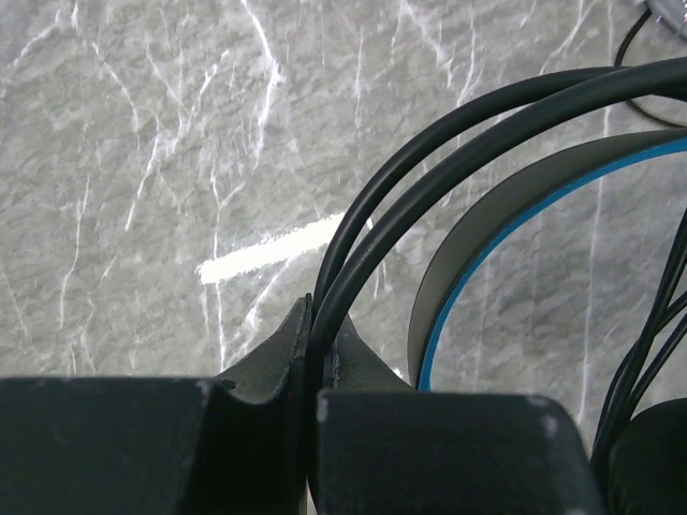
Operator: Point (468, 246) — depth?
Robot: 11.6 cm or so.
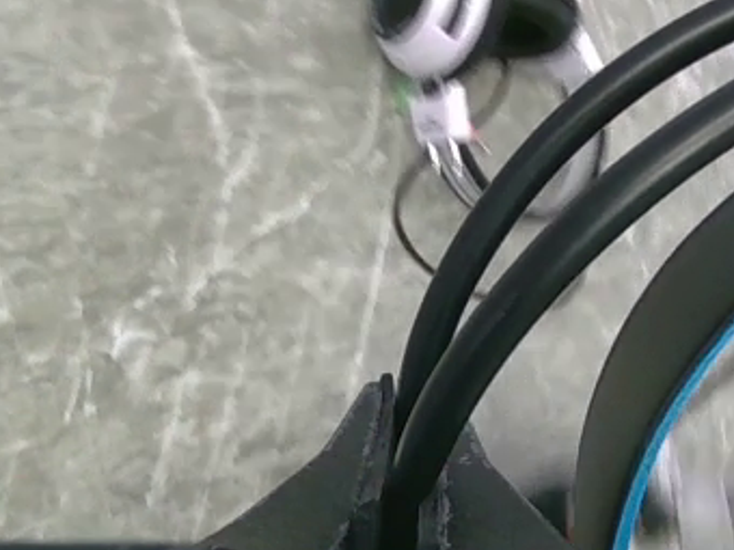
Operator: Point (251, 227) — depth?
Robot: 51.9 cm or so.
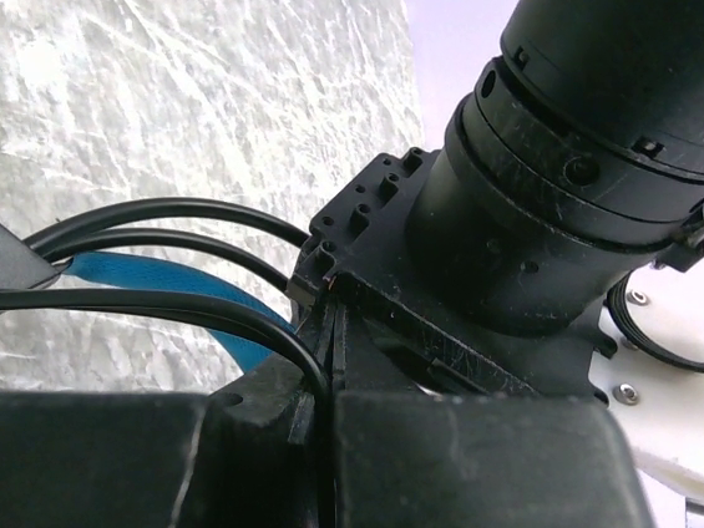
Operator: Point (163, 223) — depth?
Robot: 32.6 cm or so.
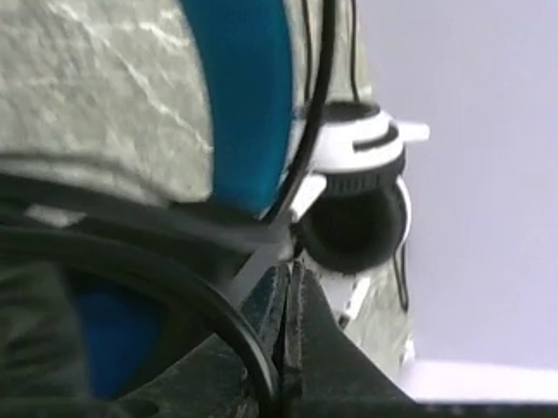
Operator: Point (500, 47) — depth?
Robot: 65.7 cm or so.
